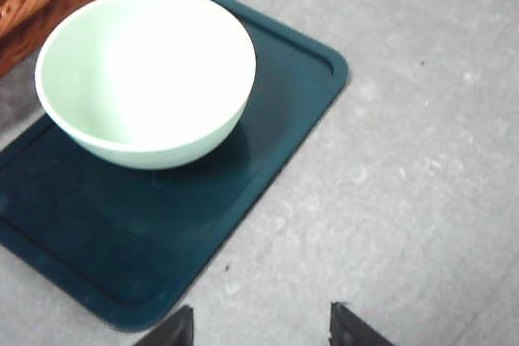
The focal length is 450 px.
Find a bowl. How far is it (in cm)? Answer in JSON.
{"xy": [145, 73], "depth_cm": 33.2}
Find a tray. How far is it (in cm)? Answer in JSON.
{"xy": [124, 237], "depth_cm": 29.2}
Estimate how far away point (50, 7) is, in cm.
34.0
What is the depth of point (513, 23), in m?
0.404
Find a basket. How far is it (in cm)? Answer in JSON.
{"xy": [4, 30], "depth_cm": 28.9}
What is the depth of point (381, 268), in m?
0.292
